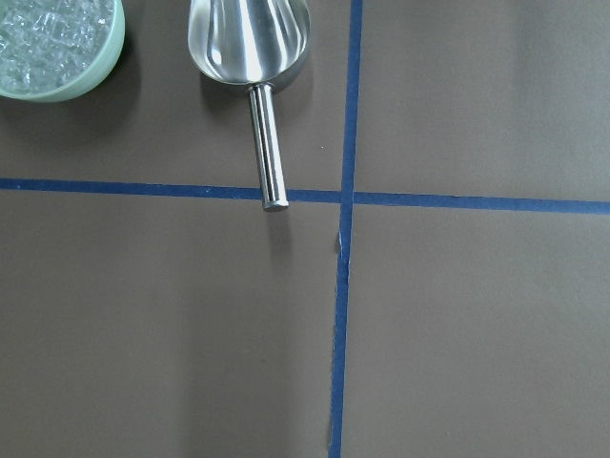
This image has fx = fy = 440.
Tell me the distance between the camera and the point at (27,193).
38.8 centimeters

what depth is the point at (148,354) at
37.4 centimeters

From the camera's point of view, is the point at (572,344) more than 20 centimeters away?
yes

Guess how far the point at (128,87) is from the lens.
38.7 centimeters

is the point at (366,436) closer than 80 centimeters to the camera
yes

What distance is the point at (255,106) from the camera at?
33.4 centimeters

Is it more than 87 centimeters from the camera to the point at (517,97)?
no

